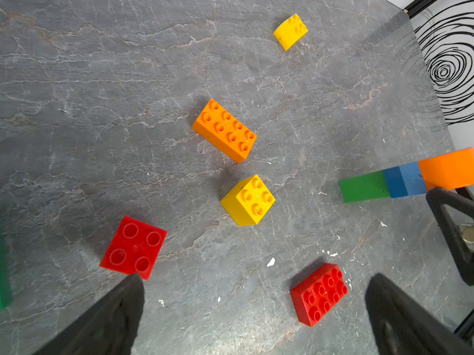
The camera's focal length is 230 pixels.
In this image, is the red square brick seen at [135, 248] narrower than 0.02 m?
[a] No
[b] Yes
[a] No

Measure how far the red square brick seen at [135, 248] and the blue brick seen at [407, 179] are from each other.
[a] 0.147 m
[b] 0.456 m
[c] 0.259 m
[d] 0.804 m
[c] 0.259 m

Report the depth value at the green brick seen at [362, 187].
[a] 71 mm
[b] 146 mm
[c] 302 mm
[c] 302 mm

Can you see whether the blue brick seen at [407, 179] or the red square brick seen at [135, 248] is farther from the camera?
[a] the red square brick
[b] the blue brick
[b] the blue brick

